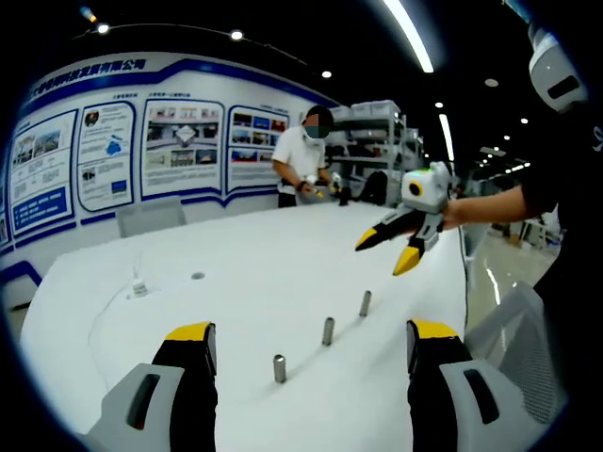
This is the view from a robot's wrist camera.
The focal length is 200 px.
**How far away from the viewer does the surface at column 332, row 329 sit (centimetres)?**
28.4

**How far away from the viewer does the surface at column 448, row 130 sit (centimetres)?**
346.3

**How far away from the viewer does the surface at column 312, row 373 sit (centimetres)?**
23.7

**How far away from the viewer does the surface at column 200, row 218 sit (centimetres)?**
206.4

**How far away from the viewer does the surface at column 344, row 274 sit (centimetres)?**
53.6

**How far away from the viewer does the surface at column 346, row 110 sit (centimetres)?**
237.6

